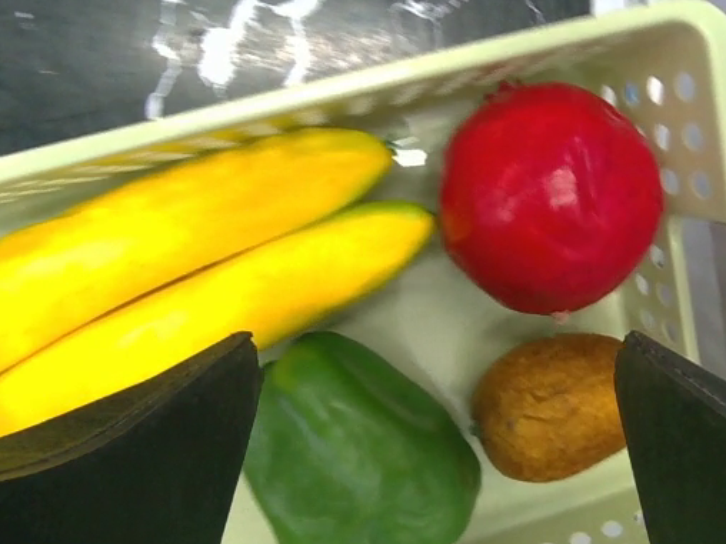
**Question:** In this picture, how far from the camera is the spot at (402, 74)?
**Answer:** Approx. 0.152 m

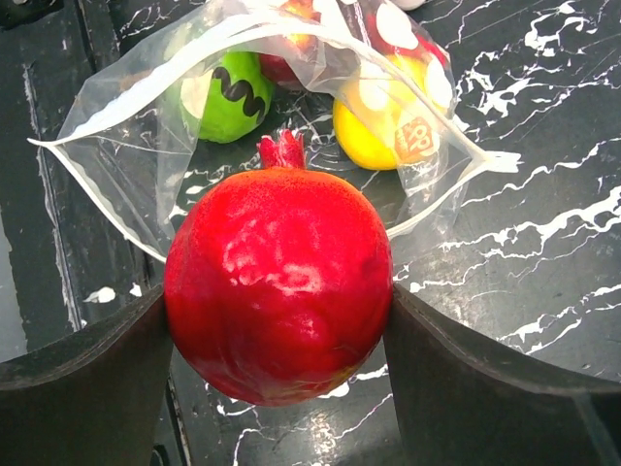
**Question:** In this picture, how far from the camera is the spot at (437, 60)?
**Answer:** Approx. 0.240 m

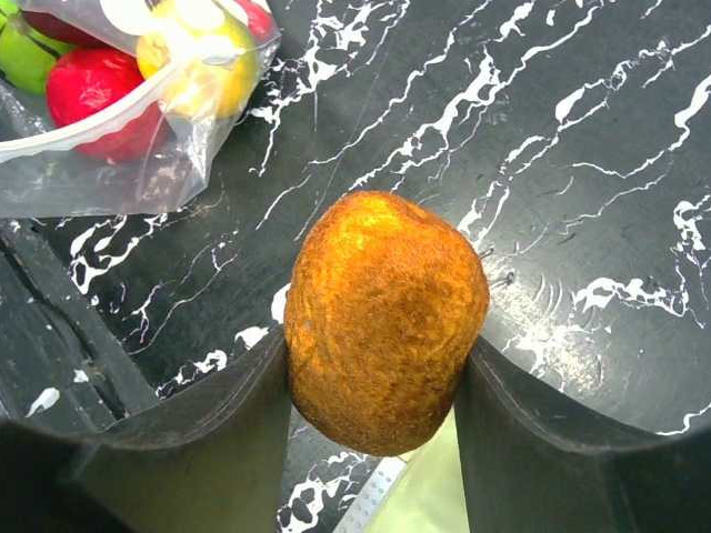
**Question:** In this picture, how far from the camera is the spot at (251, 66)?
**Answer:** Approx. 0.299 m

